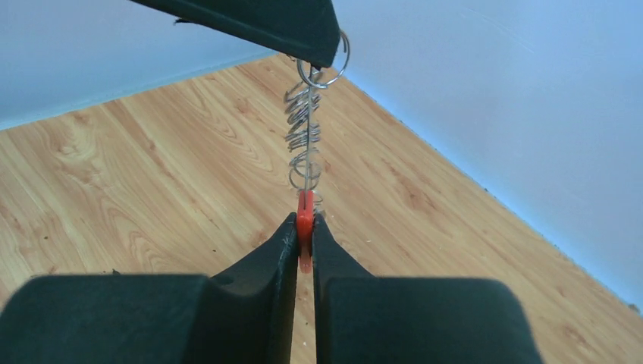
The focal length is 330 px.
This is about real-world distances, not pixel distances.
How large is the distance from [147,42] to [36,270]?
15.26 inches

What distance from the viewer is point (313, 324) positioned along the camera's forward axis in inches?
1.91

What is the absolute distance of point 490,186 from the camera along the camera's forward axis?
65.9cm

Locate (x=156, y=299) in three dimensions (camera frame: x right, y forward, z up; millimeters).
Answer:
(-16, 32, -12)

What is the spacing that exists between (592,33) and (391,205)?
0.381 m

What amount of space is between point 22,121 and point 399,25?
2.100ft

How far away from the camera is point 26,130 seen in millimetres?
425

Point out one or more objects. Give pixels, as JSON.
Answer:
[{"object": "ring", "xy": [327, 66]}, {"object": "coil", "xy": [305, 137]}]

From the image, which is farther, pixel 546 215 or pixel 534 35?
pixel 546 215

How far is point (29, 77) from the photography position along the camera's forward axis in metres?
0.449

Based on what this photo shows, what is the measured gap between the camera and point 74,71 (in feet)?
1.601

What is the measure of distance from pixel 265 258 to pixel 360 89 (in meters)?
0.690

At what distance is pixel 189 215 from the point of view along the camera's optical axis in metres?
0.421

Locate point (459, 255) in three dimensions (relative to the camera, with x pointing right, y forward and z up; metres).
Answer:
(0.226, 0.520, -0.121)

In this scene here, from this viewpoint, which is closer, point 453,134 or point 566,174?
point 566,174

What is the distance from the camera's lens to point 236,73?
634mm

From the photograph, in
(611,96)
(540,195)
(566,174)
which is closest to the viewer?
(611,96)

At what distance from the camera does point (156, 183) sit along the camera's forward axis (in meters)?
0.434
